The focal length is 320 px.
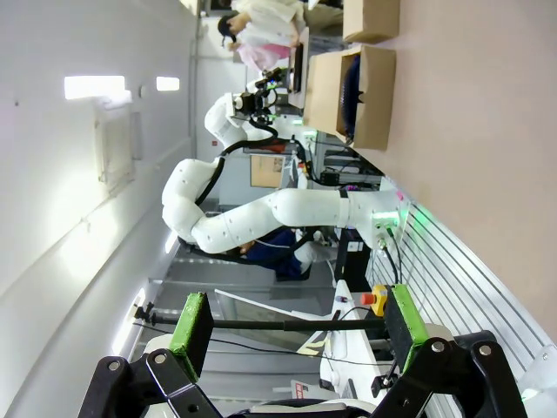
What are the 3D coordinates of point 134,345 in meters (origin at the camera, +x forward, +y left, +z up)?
(2.997, 1.558, -1.405)

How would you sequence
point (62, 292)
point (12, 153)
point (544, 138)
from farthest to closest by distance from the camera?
point (62, 292)
point (12, 153)
point (544, 138)

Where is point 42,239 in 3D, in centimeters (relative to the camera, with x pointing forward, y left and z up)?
(171.2, 158.3, -16.5)

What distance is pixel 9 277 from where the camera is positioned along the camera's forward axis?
54.27 inches

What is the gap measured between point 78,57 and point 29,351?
2166 millimetres

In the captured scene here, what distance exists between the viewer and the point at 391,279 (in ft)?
3.157

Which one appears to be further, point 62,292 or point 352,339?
point 62,292

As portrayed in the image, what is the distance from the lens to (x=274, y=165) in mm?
3472

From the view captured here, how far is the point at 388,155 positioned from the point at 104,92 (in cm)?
265.3

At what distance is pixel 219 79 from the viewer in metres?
4.977

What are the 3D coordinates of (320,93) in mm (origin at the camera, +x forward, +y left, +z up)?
(941, -132, 381)

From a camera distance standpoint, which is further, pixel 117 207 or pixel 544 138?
pixel 117 207

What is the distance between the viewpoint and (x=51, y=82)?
5.485 ft

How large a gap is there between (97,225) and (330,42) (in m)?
2.464

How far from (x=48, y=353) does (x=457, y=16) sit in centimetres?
266.2

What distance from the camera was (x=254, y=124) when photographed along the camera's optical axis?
1.054 metres

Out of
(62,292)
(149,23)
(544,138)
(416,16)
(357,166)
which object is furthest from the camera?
(149,23)

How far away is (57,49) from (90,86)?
21.02 inches

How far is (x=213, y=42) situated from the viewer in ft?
15.587

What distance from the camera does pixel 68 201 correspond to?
79.05 inches

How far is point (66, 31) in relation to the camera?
169.8 cm

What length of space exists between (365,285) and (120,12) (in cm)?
339.9
